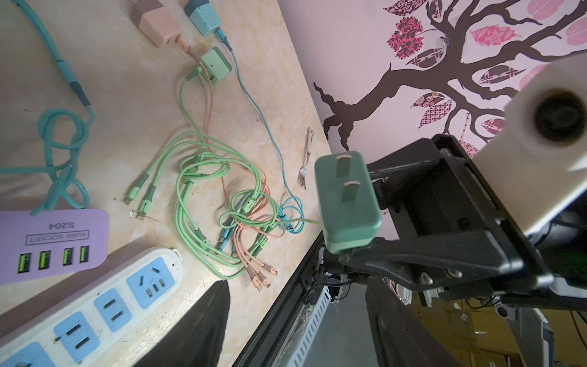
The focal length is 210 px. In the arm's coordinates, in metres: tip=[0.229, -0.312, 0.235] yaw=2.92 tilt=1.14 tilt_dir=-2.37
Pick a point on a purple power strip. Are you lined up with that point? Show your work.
Purple power strip: pixel (56, 242)
Going straight down, the gripper lands at: (146, 280)
Error right in the picture ~ -0.071 m
Error up in the picture ~ 0.028 m
Picture right, in the arm's axes = (cos(yaw), sin(yaw)) = (cos(2.92), sin(2.92)) = (-0.976, 0.220)
Picture up, in the arm's axes = (-sin(yaw), cos(yaw)) = (-0.220, -0.976)
Move = error right * picture right + error up * picture up = -0.071 * (-0.976, 0.220) + 0.028 * (-0.220, -0.976) = (0.063, -0.043) m
New position = tip + move = (0.229, -0.312) + (0.063, -0.043) = (0.292, -0.355) m
Distance to move = sqrt(0.063**2 + (-0.043)**2) = 0.076 m
Lined up (within 0.02 m)? 0.076 >= 0.02, so no
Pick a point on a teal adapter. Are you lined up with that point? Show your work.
Teal adapter: pixel (206, 16)
Going straight down, the gripper lands at: (146, 280)
Error right in the picture ~ -0.008 m, ignoring height (the point only appears right of the landing spot because of the viewpoint)
Error up in the picture ~ 0.369 m
Picture right, in the arm's axes = (cos(yaw), sin(yaw)) = (cos(2.92), sin(2.92)) = (-0.976, 0.220)
Picture up, in the arm's axes = (-sin(yaw), cos(yaw)) = (-0.220, -0.976)
Move = error right * picture right + error up * picture up = -0.008 * (-0.976, 0.220) + 0.369 * (-0.220, -0.976) = (-0.073, -0.362) m
New position = tip + move = (0.229, -0.312) + (-0.073, -0.362) = (0.156, -0.674) m
Distance to move = sqrt((-0.073)**2 + (-0.362)**2) = 0.369 m
Lined up (within 0.02 m)? 0.369 >= 0.02, so no
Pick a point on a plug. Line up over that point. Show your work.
Plug: pixel (151, 17)
Going straight down, the gripper lands at: (146, 280)
Error right in the picture ~ -0.069 m, ignoring height (the point only appears right of the landing spot because of the viewpoint)
Error up in the picture ~ 0.290 m
Picture right, in the arm's axes = (cos(yaw), sin(yaw)) = (cos(2.92), sin(2.92)) = (-0.976, 0.220)
Picture up, in the arm's axes = (-sin(yaw), cos(yaw)) = (-0.220, -0.976)
Move = error right * picture right + error up * picture up = -0.069 * (-0.976, 0.220) + 0.290 * (-0.220, -0.976) = (0.004, -0.298) m
New position = tip + move = (0.229, -0.312) + (0.004, -0.298) = (0.233, -0.610) m
Distance to move = sqrt(0.004**2 + (-0.298)**2) = 0.298 m
Lined up already (within 0.02 m)? 0.298 >= 0.02, so no
